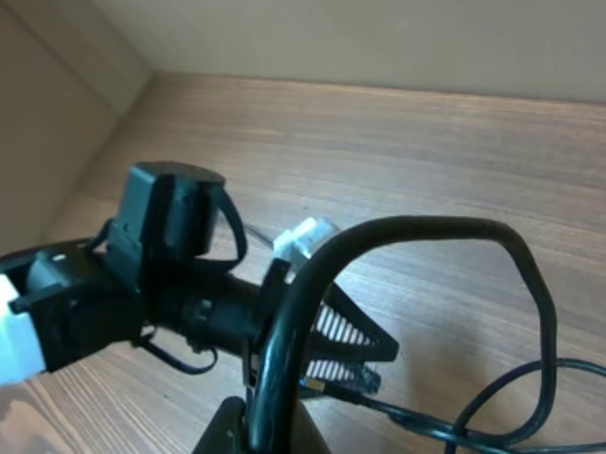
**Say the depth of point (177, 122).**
Depth: 90.1 cm.

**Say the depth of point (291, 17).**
Depth: 67.5 cm.

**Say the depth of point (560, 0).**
Depth: 47.1 cm.

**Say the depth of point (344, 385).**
Depth: 40.6 cm.

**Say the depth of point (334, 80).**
Depth: 75.4 cm.

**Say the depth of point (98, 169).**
Depth: 95.3 cm.

